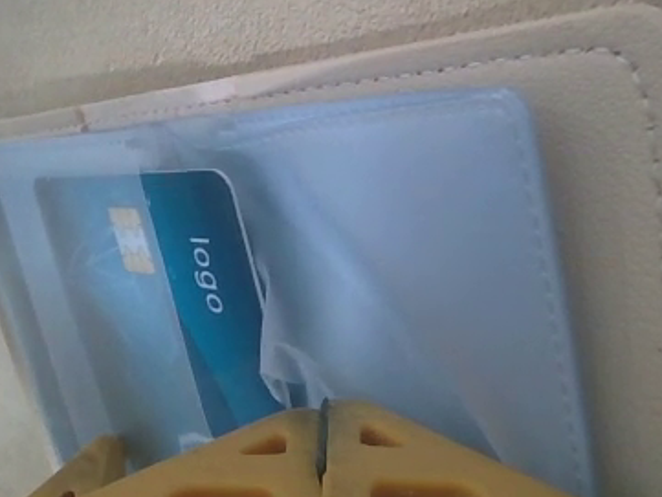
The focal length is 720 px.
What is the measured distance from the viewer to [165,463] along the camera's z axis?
0.253ft

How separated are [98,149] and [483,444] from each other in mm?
79

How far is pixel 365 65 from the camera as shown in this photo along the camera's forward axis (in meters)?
0.086

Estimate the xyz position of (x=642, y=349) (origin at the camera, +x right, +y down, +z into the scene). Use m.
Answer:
(0.032, 0.010, 0.075)

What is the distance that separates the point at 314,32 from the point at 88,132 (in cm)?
5.8

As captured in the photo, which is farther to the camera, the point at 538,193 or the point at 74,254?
the point at 74,254

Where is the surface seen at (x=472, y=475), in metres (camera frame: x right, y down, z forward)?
(0.014, 0.023, 0.075)

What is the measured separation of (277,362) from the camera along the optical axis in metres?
0.109

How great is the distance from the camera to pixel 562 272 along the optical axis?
0.078 m

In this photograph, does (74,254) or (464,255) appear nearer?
(464,255)

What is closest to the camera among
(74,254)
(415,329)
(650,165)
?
(650,165)

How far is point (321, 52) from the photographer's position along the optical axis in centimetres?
9.0

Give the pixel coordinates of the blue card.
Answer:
(189,294)

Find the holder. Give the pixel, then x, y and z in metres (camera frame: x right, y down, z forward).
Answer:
[639,294], at (0.031, 0.005, 0.073)

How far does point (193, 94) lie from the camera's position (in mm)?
110

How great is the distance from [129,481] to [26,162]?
0.302ft

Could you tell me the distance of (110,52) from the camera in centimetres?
12.1

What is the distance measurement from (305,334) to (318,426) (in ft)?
0.070

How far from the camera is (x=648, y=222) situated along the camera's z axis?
0.230 ft
